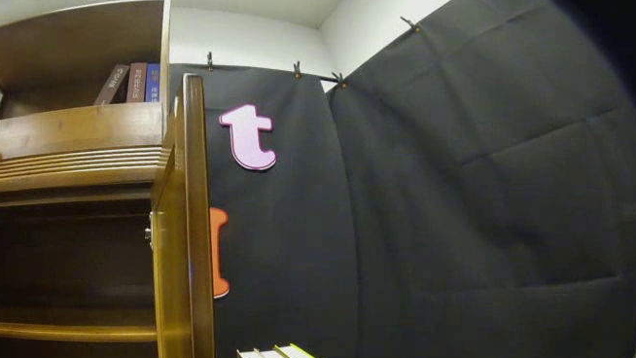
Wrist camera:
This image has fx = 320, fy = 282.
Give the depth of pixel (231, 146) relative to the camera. 42in
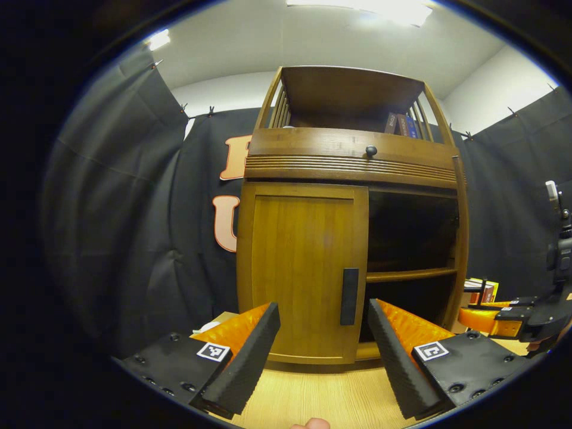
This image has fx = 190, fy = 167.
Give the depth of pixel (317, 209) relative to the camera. 15in
